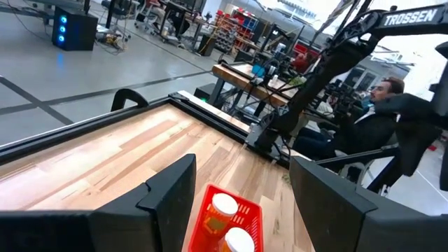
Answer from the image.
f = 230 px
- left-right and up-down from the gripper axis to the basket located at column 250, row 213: right: 0.04 metres / down: 0.25 metres
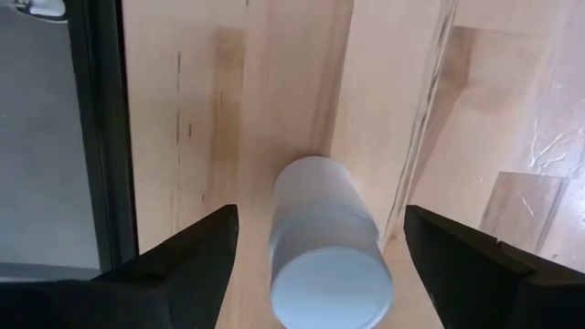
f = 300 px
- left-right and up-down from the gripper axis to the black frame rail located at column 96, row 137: left: 0.11 metres / up: 0.02 metres
